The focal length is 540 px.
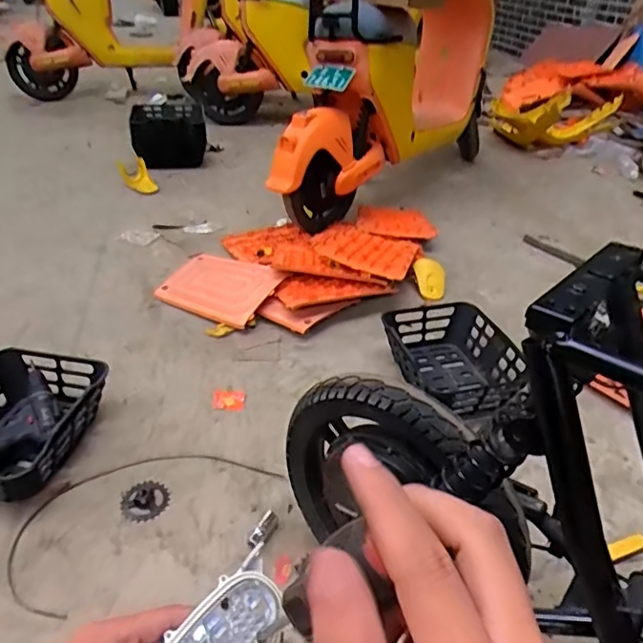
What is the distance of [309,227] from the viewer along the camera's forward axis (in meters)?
1.89

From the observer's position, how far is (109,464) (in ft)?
3.54

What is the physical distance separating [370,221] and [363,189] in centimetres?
25.2

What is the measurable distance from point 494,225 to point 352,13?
0.92 meters

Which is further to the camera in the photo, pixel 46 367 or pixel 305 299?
pixel 305 299

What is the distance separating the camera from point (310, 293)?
58.28 inches

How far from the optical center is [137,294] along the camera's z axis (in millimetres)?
1449

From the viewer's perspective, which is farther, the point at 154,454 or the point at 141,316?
the point at 141,316

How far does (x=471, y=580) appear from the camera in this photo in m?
0.18

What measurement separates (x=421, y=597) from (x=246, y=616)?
0.730ft

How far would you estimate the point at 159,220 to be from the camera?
2.22 metres

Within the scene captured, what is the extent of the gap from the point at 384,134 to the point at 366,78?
0.807 feet

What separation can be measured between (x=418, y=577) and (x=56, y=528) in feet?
3.17

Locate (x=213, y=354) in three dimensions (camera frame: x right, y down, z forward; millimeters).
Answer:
(-276, 84, 1381)

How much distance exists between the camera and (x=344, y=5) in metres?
1.71

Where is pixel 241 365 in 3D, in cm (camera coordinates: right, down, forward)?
(-19.5, 10.9, 133.1)

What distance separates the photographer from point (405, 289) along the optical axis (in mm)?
1640

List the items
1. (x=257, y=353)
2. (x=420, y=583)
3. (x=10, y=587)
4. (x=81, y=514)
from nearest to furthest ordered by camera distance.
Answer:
1. (x=420, y=583)
2. (x=10, y=587)
3. (x=81, y=514)
4. (x=257, y=353)

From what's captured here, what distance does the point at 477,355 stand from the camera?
1358 millimetres

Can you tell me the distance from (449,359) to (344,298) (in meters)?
0.32

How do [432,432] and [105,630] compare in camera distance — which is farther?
[432,432]

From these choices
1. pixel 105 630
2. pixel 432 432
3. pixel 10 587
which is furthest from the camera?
pixel 10 587

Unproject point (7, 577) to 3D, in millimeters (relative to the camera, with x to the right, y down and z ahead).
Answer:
(-509, 415, 878)
